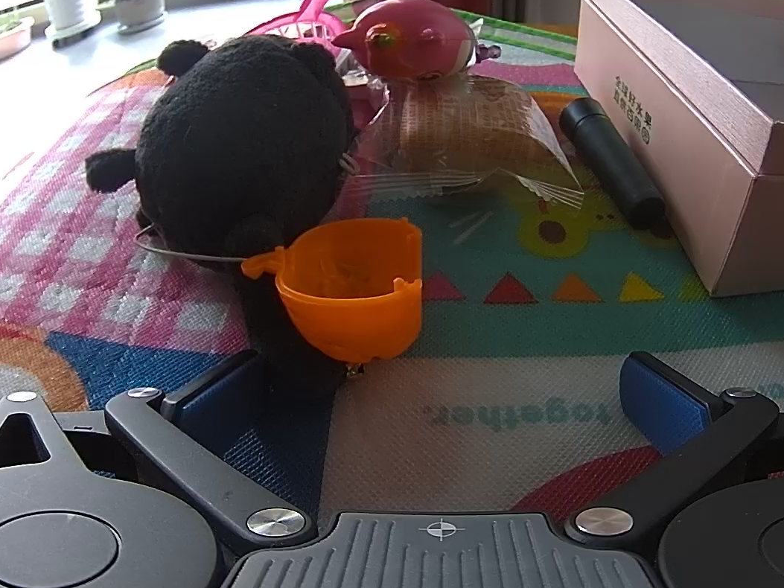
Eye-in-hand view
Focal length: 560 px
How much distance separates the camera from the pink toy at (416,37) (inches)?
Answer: 8.1 inches or so.
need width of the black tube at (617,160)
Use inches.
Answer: 0.8 inches or so.
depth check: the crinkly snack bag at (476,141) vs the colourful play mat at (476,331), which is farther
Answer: the crinkly snack bag
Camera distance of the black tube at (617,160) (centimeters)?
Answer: Approximately 22.4 centimeters.
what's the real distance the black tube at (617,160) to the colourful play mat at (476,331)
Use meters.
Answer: Looks like 0.100 meters.
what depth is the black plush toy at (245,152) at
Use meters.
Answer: Roughly 0.160 meters.
